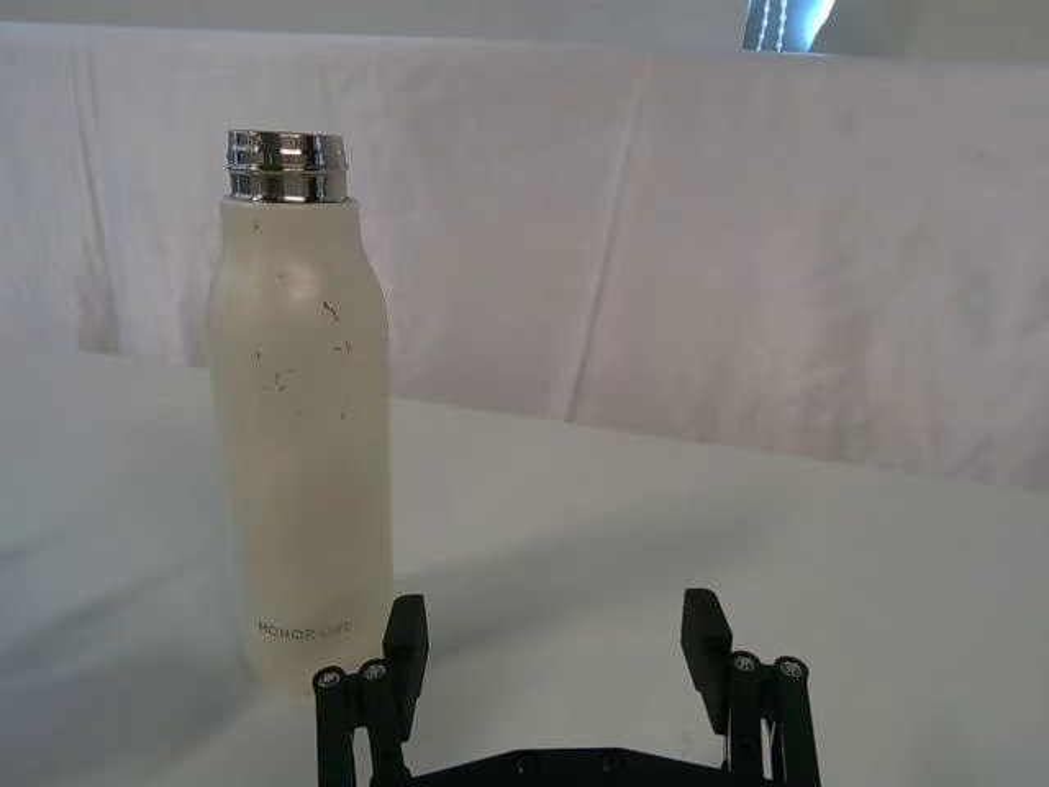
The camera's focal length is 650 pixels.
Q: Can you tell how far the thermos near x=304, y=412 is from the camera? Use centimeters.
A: I'd estimate 22.5 cm.
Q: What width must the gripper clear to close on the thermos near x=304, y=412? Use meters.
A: 0.062 m or so.
